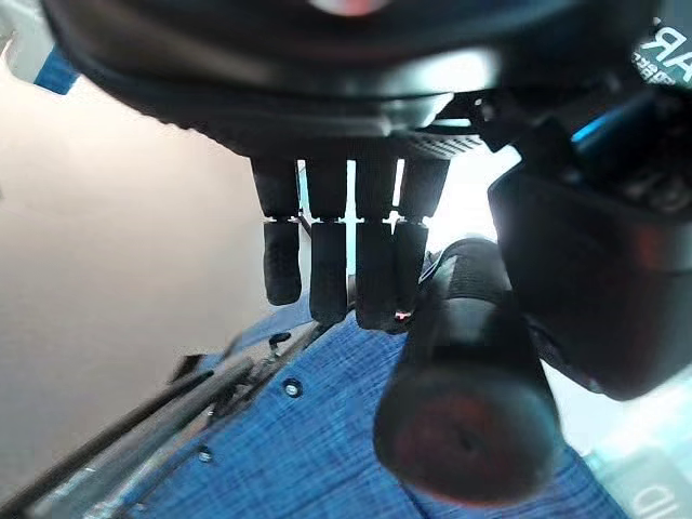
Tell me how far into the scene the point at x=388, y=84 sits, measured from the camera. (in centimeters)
Approx. 5 centimeters.
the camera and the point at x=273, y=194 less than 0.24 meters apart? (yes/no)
Yes.
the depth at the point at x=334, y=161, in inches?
Approx. 4 inches.
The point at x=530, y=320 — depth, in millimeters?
Approx. 74 millimeters.
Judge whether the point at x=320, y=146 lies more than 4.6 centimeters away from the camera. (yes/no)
Yes.
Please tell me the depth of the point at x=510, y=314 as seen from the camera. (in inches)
Approx. 3 inches.
